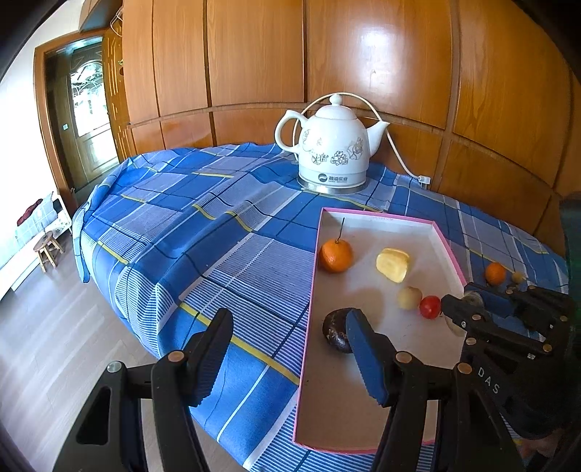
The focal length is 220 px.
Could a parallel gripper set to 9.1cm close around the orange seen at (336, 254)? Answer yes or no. yes
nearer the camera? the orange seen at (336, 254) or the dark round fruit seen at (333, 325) the dark round fruit
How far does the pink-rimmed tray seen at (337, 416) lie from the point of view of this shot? 0.144m
